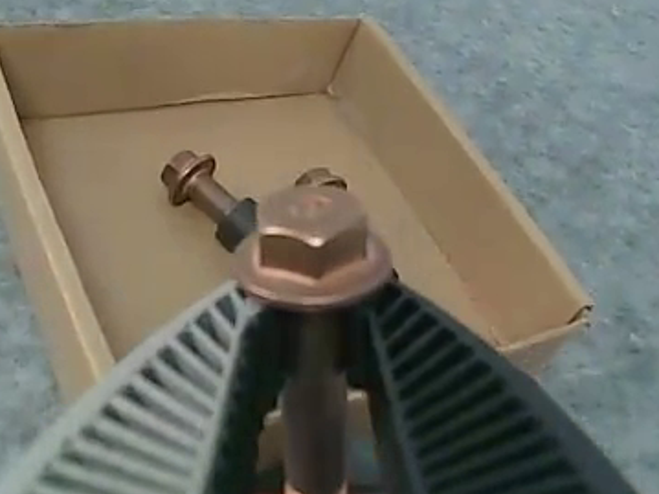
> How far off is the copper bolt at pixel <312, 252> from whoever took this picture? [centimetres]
11.3 centimetres
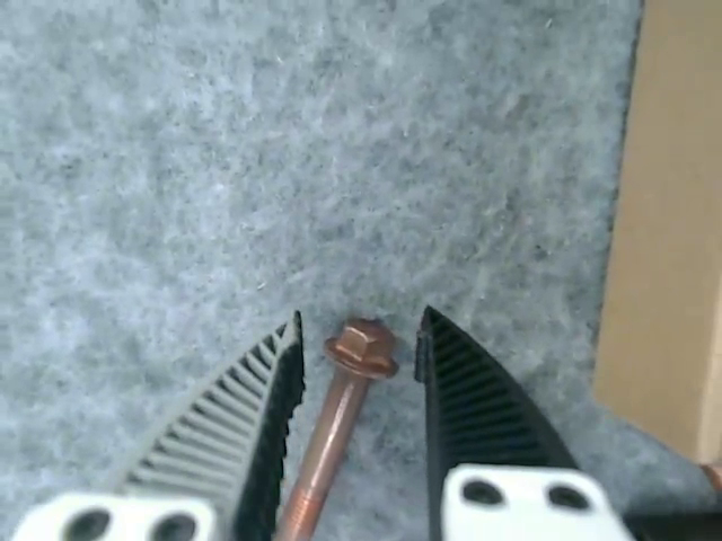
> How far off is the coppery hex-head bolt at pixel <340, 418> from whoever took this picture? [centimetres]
12.8 centimetres
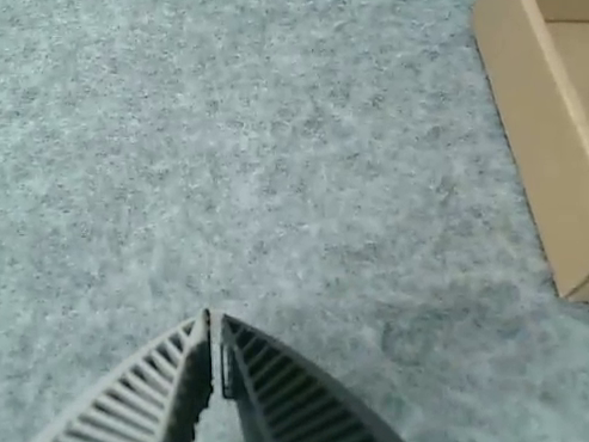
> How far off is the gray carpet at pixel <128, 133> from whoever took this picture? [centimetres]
23.2 centimetres
